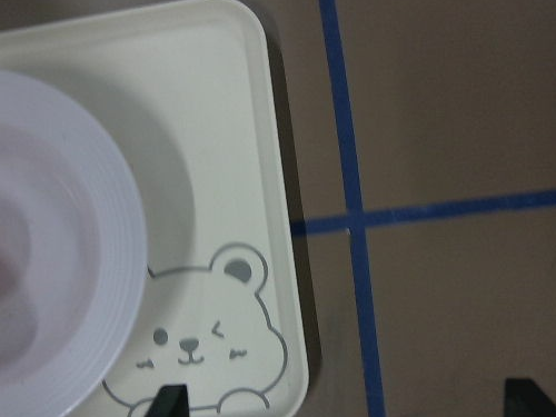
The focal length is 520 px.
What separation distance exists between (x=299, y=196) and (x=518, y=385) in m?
0.192

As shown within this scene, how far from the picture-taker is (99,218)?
1.080 feet

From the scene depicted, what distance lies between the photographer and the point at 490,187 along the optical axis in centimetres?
29.7

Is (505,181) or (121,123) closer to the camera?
(505,181)

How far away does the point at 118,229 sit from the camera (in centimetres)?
32.7

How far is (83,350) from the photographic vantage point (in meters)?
0.325

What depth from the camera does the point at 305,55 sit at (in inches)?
12.48

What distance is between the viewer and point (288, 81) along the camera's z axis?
0.318 m

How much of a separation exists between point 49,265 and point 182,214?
0.092m

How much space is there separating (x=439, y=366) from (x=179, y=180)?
0.627ft

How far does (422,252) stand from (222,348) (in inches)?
5.19

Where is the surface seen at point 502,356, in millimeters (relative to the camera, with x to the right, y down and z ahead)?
(128, 85, 290)

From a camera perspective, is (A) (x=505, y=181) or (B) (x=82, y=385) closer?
(A) (x=505, y=181)

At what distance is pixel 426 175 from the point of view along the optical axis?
30.3cm

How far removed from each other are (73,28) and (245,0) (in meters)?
0.110

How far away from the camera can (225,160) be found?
12.62 inches

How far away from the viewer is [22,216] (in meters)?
0.338

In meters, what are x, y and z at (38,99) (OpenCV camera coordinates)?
(-0.146, -0.066, 0.322)

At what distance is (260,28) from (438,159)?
0.436ft

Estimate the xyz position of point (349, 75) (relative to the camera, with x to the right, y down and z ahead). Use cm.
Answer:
(4.4, -8.1, 31.2)

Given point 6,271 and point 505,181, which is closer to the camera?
point 505,181
